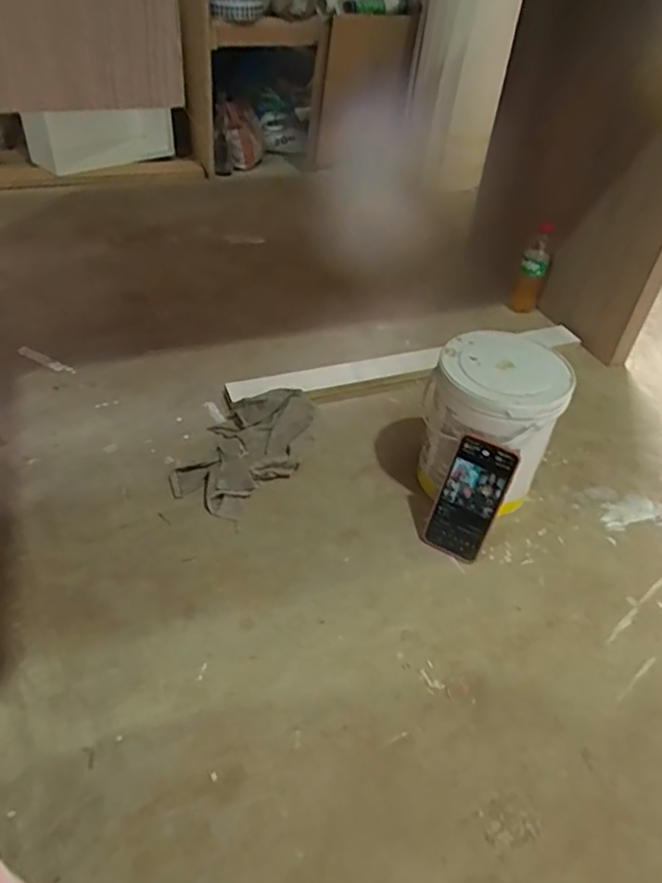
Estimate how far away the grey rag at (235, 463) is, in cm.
95.6
